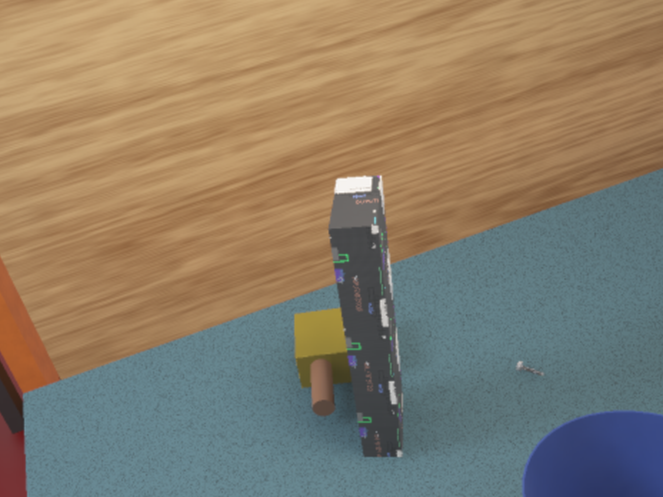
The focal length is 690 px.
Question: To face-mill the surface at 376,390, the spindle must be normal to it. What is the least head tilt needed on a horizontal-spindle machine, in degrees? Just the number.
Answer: 0

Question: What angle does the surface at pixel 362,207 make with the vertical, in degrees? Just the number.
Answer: 90

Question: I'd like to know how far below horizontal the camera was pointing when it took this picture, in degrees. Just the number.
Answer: 33

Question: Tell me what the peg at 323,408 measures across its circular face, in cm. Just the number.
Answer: 2.1

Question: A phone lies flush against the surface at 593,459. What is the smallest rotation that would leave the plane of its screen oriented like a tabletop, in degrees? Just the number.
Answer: 69

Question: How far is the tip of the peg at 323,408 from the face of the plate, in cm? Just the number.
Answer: 5.7

